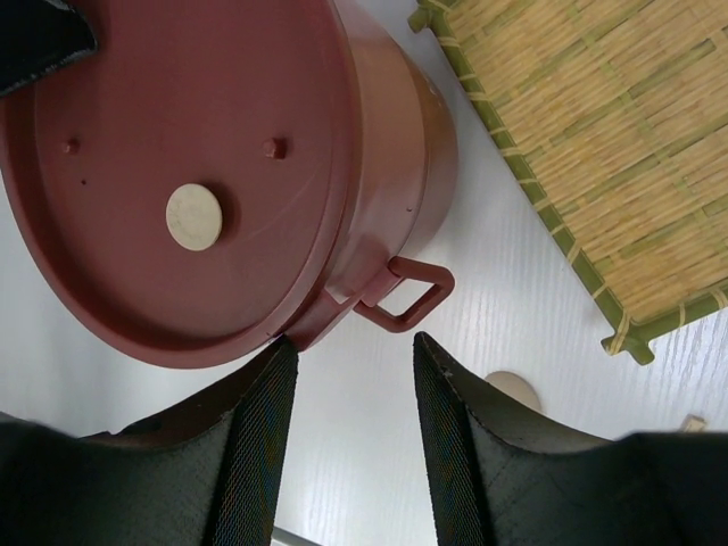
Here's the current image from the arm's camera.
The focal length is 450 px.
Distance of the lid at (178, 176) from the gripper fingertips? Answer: 7.8 cm
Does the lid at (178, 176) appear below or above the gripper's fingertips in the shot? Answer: above
